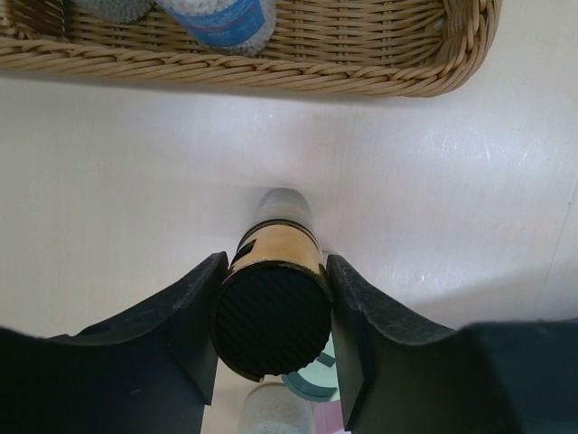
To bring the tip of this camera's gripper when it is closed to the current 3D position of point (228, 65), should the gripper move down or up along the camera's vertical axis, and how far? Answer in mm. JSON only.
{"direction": "up", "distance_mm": 105}

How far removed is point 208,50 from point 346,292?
20.9 centimetres

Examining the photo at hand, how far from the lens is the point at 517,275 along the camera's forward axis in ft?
0.928

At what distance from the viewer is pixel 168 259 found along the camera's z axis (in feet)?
0.960

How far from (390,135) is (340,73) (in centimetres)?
7.9

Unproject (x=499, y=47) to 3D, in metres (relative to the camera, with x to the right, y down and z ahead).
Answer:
(0.146, -0.122, 0.245)

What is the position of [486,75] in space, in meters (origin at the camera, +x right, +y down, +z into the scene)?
(0.139, -0.105, 0.250)

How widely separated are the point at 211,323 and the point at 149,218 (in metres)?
0.199

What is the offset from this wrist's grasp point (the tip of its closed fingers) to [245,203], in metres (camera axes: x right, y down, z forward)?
(-0.031, -0.031, 0.130)

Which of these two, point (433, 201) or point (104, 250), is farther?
point (104, 250)

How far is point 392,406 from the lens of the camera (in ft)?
0.208

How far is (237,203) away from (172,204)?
5.3 cm

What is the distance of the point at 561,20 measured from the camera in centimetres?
24.0

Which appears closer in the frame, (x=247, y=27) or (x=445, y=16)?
(x=247, y=27)

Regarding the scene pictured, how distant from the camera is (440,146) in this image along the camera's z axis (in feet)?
0.861

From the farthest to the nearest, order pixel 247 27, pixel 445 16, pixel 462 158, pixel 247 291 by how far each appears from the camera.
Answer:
pixel 462 158
pixel 445 16
pixel 247 27
pixel 247 291

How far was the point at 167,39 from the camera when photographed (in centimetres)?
24.8

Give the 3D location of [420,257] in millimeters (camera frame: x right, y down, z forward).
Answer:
(103, 28, 283)

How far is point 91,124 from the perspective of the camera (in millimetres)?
270

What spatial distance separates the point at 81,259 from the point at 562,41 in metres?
0.401

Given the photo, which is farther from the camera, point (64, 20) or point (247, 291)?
point (64, 20)

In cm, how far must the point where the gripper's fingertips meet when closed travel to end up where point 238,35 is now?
12.9

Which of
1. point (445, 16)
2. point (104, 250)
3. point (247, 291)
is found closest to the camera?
point (247, 291)

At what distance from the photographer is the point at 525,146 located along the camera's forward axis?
0.851ft

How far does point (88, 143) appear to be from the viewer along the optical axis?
274mm

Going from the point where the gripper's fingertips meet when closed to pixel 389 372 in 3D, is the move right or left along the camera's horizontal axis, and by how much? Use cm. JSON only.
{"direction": "right", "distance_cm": 2.2}

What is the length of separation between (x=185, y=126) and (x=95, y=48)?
0.256 ft
